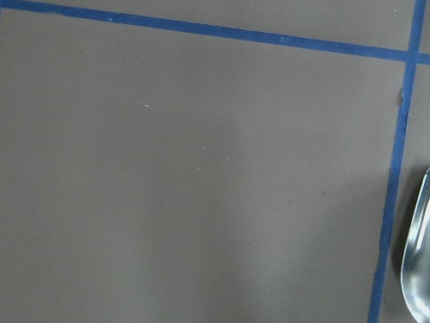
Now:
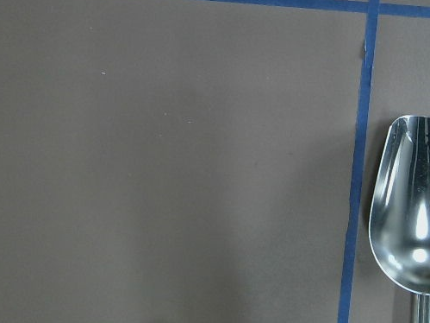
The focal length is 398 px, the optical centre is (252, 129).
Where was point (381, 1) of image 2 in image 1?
[420, 51]
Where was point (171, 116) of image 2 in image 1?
[210, 150]
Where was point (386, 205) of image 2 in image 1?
[417, 249]
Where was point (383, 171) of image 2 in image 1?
[417, 216]
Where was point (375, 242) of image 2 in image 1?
[405, 284]
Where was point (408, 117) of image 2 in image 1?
out of view
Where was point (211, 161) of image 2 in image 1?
[247, 196]
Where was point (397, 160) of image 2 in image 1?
out of view
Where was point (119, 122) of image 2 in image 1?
[160, 153]
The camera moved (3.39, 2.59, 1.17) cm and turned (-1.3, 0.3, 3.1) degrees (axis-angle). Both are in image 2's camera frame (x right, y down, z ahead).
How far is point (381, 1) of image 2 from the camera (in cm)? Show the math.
Match in image 1: (420, 51)
Lens distortion: small
Corrected for the turn = (420, 51) rotated by (1.3, -0.3, -3.1) degrees = (414, 33)
Parallax in x = 414 - 381 = 33 px
Pixels from centre = 414 - 252 = 162 px
Depth = (focal length × move right - pixels from centre × move ahead) / parallax = (398 × 3.39 - 162 × 1.17) / 33 = (1349.22 - 189.54) / 33 = 1159.68 / 33 = 35.1 cm
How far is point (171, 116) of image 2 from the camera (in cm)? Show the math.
Match in image 1: (210, 150)
Lens distortion: small
Corrected for the turn = (210, 150) rotated by (1.3, -0.3, -3.1) degrees = (209, 143)
Parallax in x = 209 - 171 = 38 px
Pixels from centre = 209 - 252 = -43 px
Depth = (focal length × move right - pixels from centre × move ahead) / parallax = (398 × 3.39 - (-43) × 1.17) / 38 = (1349.22 - (-50.31)) / 38 = 1399.53 / 38 = 36.8 cm
